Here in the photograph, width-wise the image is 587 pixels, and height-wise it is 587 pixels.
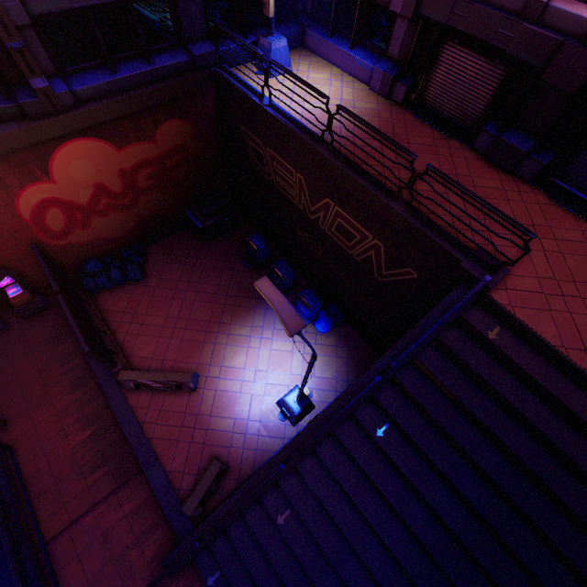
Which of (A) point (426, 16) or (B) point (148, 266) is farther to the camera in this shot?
(B) point (148, 266)

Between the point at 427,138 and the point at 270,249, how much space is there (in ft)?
25.3

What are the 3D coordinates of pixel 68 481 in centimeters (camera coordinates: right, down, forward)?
(-705, 590, 919)

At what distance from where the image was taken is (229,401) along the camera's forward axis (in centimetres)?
1060

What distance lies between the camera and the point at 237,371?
11156 mm

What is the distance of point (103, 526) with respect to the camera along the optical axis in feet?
28.5

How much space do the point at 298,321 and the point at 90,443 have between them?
902cm

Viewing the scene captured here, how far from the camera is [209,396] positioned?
34.9 ft

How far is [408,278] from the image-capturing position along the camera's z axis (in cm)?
855

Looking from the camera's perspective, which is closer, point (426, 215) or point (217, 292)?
point (426, 215)

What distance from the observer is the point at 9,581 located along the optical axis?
26.8ft

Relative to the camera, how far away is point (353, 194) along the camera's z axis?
848cm

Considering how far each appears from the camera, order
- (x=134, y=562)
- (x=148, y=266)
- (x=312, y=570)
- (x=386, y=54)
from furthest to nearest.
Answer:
(x=148, y=266) → (x=386, y=54) → (x=134, y=562) → (x=312, y=570)

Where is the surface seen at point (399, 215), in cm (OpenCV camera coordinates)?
(272, -199, 754)

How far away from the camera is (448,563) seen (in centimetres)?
633

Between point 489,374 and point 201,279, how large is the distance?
10982 millimetres

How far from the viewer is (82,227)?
11.6 m

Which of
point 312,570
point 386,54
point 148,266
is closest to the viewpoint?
point 312,570

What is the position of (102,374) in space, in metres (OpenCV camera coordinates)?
(-7.00, 2.97, 10.75)

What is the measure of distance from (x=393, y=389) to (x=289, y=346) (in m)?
5.14

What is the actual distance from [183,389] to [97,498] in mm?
3857

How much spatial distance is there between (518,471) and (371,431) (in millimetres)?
3076
